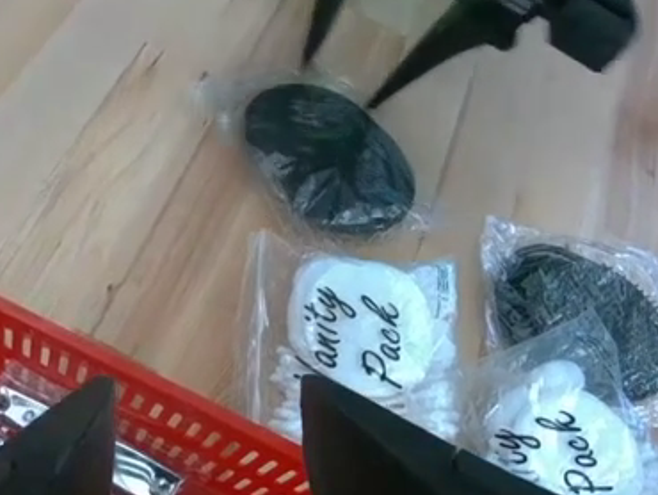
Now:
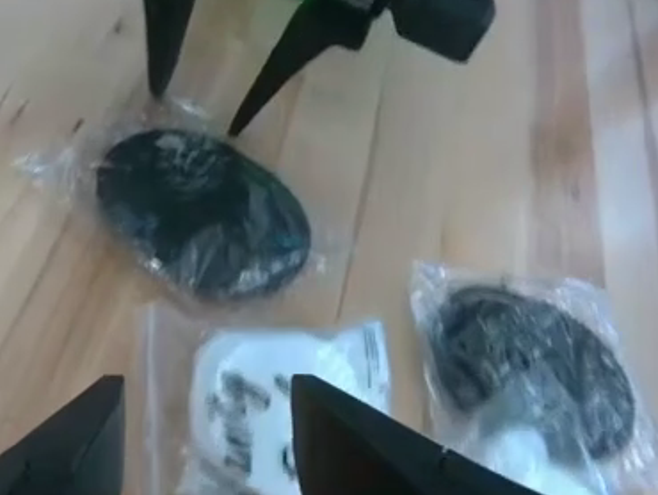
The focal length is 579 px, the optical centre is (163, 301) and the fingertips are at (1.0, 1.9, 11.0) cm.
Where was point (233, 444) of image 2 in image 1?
[323, 343]
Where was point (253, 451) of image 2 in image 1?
[339, 349]
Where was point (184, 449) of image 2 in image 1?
[280, 347]
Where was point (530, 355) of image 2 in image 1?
[583, 306]
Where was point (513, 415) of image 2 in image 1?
[558, 353]
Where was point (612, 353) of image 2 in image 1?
out of view
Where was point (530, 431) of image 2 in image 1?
[573, 366]
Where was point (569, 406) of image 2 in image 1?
[612, 352]
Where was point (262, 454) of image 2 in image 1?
[346, 353]
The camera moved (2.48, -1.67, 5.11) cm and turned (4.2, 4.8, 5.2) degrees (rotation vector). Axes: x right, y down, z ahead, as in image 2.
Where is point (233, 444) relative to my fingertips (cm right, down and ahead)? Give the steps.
Same point in image 1: (323, 343)
Lens distortion: small
Corrected for the turn = (323, 343) rotated by (-4.2, -4.8, -5.2) degrees = (278, 372)
Parallax in y = 372 − 444 = -72 px
Pixels from centre = 372 − 301 = 71 px
Depth = (focal length × move down − pixels from centre × move ahead) ÷ parallax = (579 × (-1.67) − 71 × 5.11) ÷ (-72) = (-966.93 − 362.81) ÷ (-72) = -1329.74 ÷ (-72) = 18.5 cm
Right of the camera = (x − centre x) × depth ÷ focal length = (233 − 163) × 18.5 ÷ 579 = 2.2 cm
Down from the camera = (y − centre y) × depth ÷ focal length = (444 − 301) × 18.5 ÷ 579 = 4.6 cm
Offset = (right, down, depth) − fingertips = (2.2, 4.6, 18.5) − (1.0, 1.9, 11.0) = (1.2, 2.7, 7.5) cm
Is that point where the fingertips would close? no
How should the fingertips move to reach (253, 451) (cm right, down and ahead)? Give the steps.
Same point in image 1: (339, 349)
Lens distortion: small
Corrected for the turn = (339, 349) rotated by (-4.2, -4.8, -5.2) degrees = (294, 377)
Parallax in y = 377 − 451 = -74 px
Pixels from centre = 377 − 301 = 76 px
Depth = (focal length × move down − pixels from centre × move ahead) ÷ parallax = (579 × (-1.67) − 76 × 5.11) ÷ (-74) = (-966.93 − 388.36) ÷ (-74) = -1355.29 ÷ (-74) = 18.3 cm
Right of the camera = (x − centre x) × depth ÷ focal length = (253 − 163) × 18.3 ÷ 579 = 2.8 cm
Down from the camera = (y − centre y) × depth ÷ focal length = (451 − 301) × 18.3 ÷ 579 = 4.7 cm
Offset = (right, down, depth) − fingertips = (2.8, 4.7, 18.3) − (1.0, 1.9, 11.0) = (1.8, 2.8, 7.3) cm
Is that point where the fingertips would close? no
